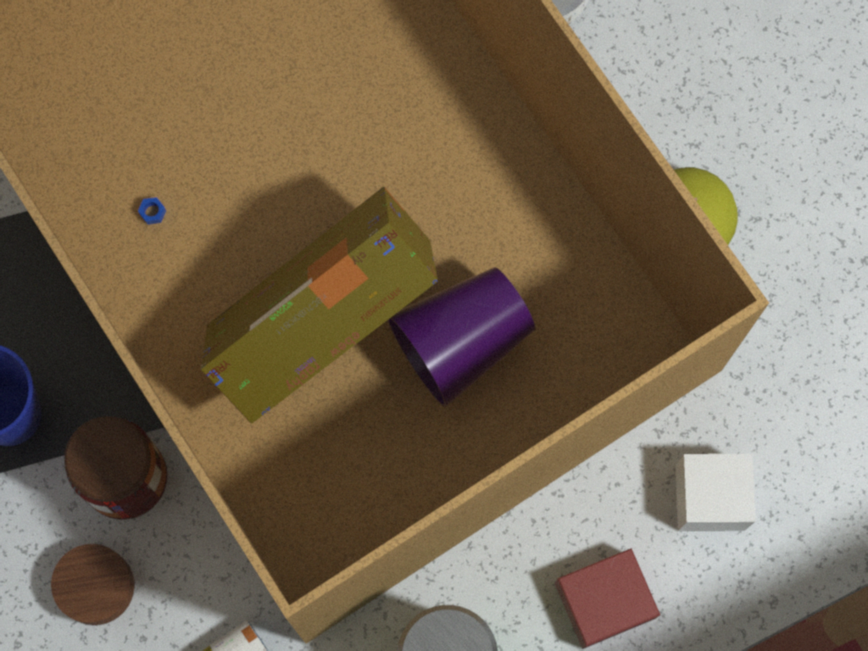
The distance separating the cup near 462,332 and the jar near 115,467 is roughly 28 centimeters.
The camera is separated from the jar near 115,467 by 143 centimeters.
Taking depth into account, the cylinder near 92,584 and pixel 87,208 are 31 centimeters apart.
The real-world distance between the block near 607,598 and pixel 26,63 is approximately 66 centimeters.
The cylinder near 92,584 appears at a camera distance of 148 centimeters.
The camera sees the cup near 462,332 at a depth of 147 centimeters.
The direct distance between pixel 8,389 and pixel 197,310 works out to 16 centimeters.
